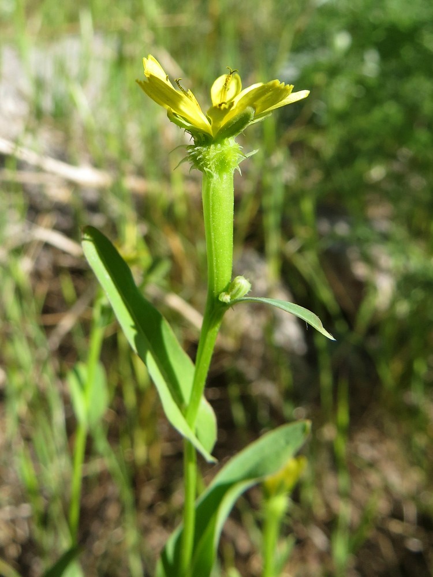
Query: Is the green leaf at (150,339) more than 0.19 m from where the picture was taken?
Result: no
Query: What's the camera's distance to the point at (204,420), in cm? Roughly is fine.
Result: About 11 cm from the camera.
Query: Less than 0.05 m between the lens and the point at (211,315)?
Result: no
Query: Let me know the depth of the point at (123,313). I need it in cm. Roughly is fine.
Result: Its depth is about 11 cm.
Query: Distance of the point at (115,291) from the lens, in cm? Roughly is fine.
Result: Looks like 11 cm.
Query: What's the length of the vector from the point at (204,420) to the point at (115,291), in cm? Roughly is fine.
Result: I'd say 2 cm.
